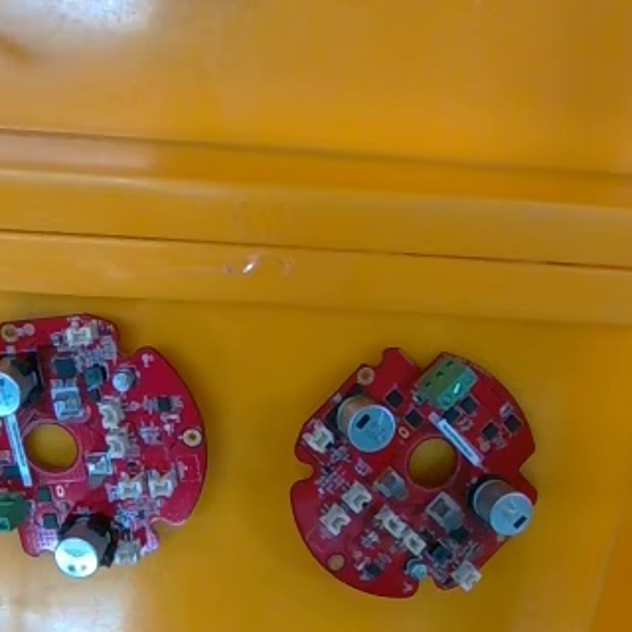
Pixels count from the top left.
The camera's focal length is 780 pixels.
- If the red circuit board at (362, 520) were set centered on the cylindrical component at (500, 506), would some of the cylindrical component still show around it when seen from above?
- no
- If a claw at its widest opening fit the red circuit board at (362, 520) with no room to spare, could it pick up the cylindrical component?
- yes
